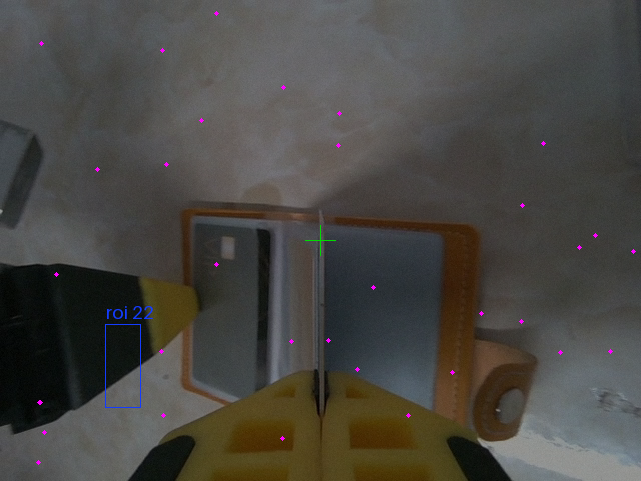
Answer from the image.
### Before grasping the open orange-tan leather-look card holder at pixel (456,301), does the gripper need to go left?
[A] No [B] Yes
[A]

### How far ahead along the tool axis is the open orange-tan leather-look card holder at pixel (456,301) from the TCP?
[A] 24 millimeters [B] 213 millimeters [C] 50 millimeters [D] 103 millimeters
[C]

